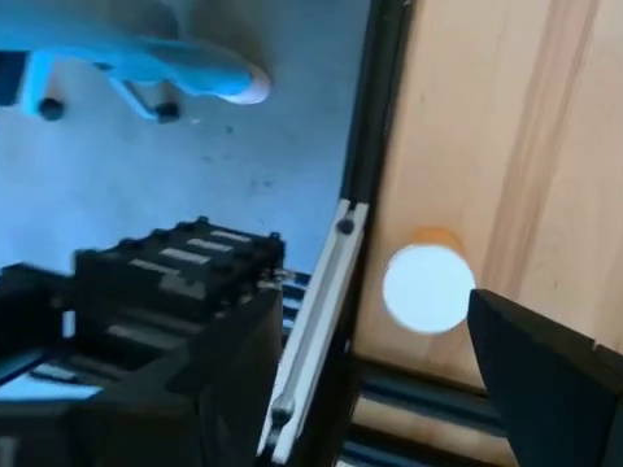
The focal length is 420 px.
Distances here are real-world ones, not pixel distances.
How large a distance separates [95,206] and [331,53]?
0.866 meters

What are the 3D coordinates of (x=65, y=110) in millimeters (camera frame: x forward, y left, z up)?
(1310, 733, 367)

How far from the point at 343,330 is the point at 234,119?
3.146 feet

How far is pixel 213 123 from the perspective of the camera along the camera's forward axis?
3.807 ft

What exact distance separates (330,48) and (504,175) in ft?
2.907

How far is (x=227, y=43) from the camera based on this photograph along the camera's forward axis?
1097 mm

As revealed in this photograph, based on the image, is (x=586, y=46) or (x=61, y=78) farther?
(x=61, y=78)

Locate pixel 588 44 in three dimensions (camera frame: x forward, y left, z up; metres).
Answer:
(0.212, -0.148, 0.101)

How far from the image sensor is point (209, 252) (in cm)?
40.0

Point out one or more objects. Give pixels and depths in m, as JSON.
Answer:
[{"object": "white cap", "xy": [430, 286], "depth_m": 0.200}]

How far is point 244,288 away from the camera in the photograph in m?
0.374

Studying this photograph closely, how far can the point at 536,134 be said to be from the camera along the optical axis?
0.750ft

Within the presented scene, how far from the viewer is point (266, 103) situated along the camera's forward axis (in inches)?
43.21

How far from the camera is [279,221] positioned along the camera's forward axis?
45.59 inches

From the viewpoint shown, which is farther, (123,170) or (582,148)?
(123,170)

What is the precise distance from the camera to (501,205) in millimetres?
242

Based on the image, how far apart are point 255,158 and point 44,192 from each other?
29.53 inches

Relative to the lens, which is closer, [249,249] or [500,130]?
[500,130]
